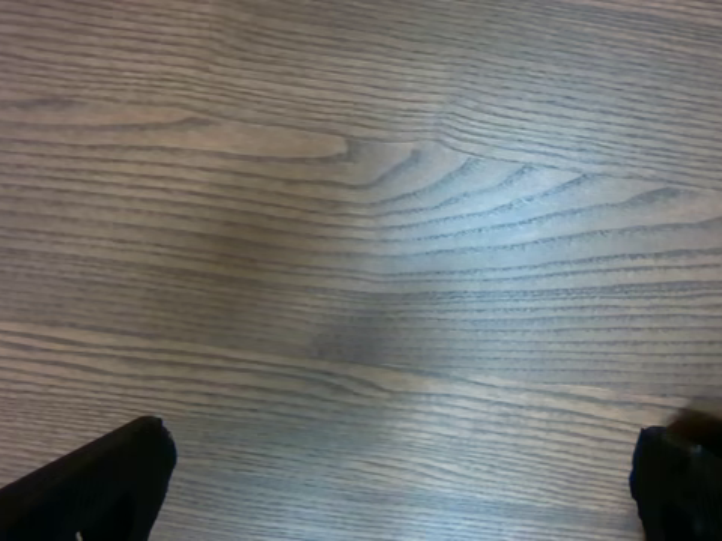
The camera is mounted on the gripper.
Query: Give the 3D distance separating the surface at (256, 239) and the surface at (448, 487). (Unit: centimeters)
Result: approximately 17.7 centimeters
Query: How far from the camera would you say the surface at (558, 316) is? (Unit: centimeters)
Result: approximately 26.6 centimeters
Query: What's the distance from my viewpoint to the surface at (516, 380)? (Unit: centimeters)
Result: approximately 27.0 centimeters
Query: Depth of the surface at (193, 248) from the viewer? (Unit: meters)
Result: approximately 0.274 meters
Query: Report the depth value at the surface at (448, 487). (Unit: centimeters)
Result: approximately 27.5 centimeters
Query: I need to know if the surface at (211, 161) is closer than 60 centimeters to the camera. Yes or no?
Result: yes
